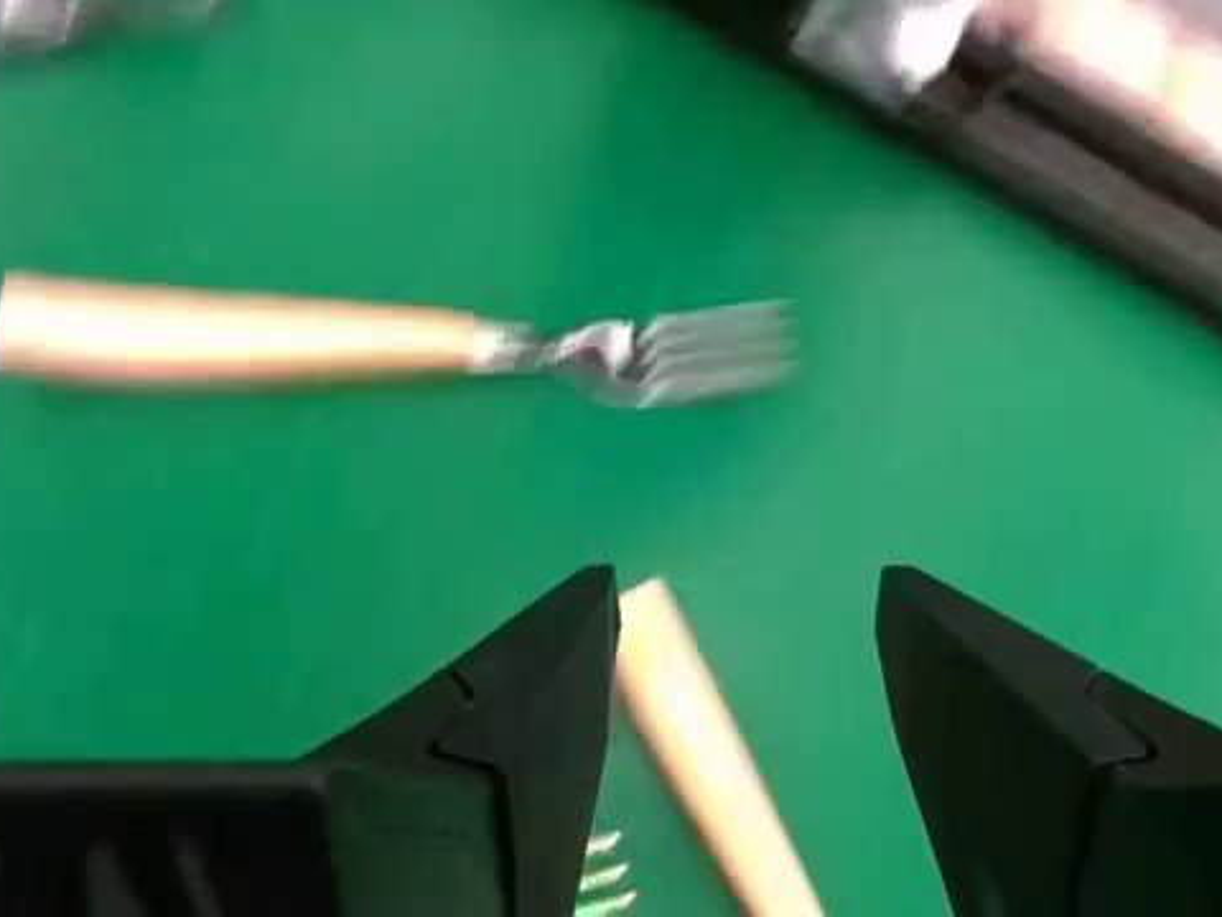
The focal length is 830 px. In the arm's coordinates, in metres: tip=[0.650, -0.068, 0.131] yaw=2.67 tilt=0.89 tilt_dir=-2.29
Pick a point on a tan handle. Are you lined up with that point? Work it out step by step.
Tan handle: pixel (82, 329)
Where the gripper would land if it went straight down: (567, 748)
Offset right in the image ~ -0.131 m
Offset up in the image ~ 0.092 m
Image right, in the arm's axes = (cos(yaw), sin(yaw)) = (cos(2.67), sin(2.67)) = (-0.891, 0.454)
Image up, in the arm's axes = (-sin(yaw), cos(yaw)) = (-0.454, -0.891)
Move = offset right * image right + offset up * image up = -0.131 * (-0.891, 0.454) + 0.092 * (-0.454, -0.891) = (0.075, -0.141) m
Goal = tip + move = (0.650, -0.068) + (0.075, -0.141) = (0.725, -0.209) m
Distance to move = sqrt(0.075**2 + (-0.141)**2) = 0.160 m
Lined up (within 0.02 m)? 0.160 >= 0.02, so no
